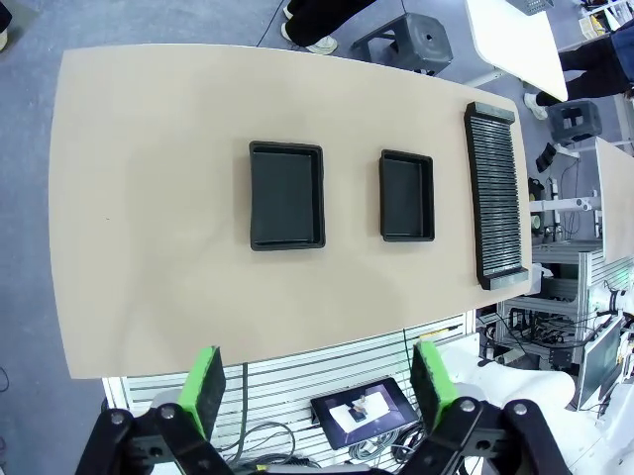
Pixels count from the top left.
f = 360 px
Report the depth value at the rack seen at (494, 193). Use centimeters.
roughly 85.9 cm
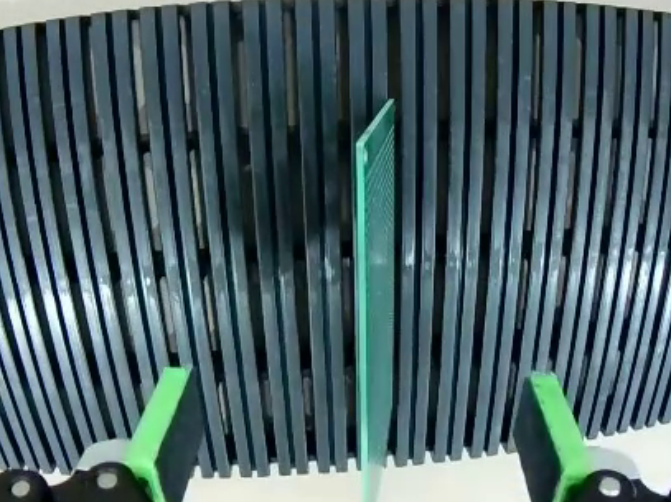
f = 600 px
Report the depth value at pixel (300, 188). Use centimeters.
roughly 19.0 cm
